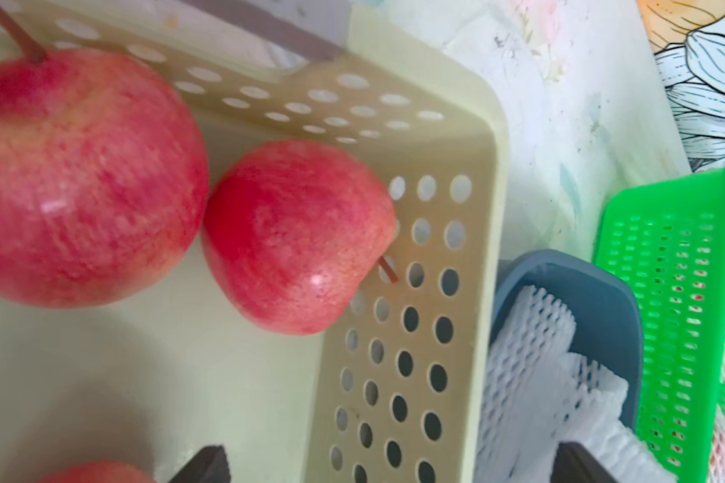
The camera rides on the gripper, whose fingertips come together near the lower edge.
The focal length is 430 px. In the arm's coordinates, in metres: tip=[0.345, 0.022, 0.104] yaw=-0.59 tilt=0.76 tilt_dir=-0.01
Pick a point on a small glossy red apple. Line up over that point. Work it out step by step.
Small glossy red apple: pixel (56, 160)
Going straight down, the gripper lands at: (243, 348)
Offset right in the picture ≈ -0.055 m
Offset up in the picture ≈ 0.064 m
Picture right, in the arm's axes = (cos(yaw), sin(yaw)) = (cos(-0.59), sin(-0.59)) = (0.831, -0.556)
Picture up, in the arm's axes = (-sin(yaw), cos(yaw)) = (0.556, 0.831)
Move = offset right × picture right + offset up × picture up = -0.055 × (0.831, -0.556) + 0.064 × (0.556, 0.831) = (-0.010, 0.084) m
Target = tip + move = (0.345, 0.022) + (-0.010, 0.084) = (0.335, 0.106) m
Distance to move = √((-0.010)² + 0.084²) = 0.085 m
Lined up before moving (within 0.02 m)? 0.085 ≥ 0.02, so no
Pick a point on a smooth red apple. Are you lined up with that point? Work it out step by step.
Smooth red apple: pixel (300, 219)
Going straight down, the gripper lands at: (243, 348)
Offset right in the picture ≈ -0.001 m
Offset up in the picture ≈ 0.050 m
Picture right, in the arm's axes = (cos(yaw), sin(yaw)) = (cos(-0.59), sin(-0.59)) = (0.831, -0.556)
Picture up, in the arm's axes = (-sin(yaw), cos(yaw)) = (0.556, 0.831)
Move = offset right × picture right + offset up × picture up = -0.001 × (0.831, -0.556) + 0.050 × (0.556, 0.831) = (0.027, 0.042) m
Target = tip + move = (0.345, 0.022) + (0.027, 0.042) = (0.372, 0.064) m
Distance to move = √(0.027² + 0.042²) = 0.050 m
Lined up (within 0.02 m)? 0.050 ≥ 0.02, so no
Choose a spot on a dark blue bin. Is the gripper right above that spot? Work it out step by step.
Dark blue bin: pixel (591, 291)
Going straight down, the gripper lands at: (243, 348)
Offset right in the picture ≈ 0.185 m
Offset up in the picture ≈ 0.002 m
Picture right, in the arm's axes = (cos(yaw), sin(yaw)) = (cos(-0.59), sin(-0.59)) = (0.831, -0.556)
Picture up, in the arm's axes = (-sin(yaw), cos(yaw)) = (0.556, 0.831)
Move = offset right × picture right + offset up × picture up = 0.185 × (0.831, -0.556) + 0.002 × (0.556, 0.831) = (0.155, -0.101) m
Target = tip + move = (0.345, 0.022) + (0.155, -0.101) = (0.500, -0.079) m
Distance to move = √(0.155² + (-0.101)²) = 0.185 m
Lined up (within 0.02 m)? 0.185 ≥ 0.02, so no
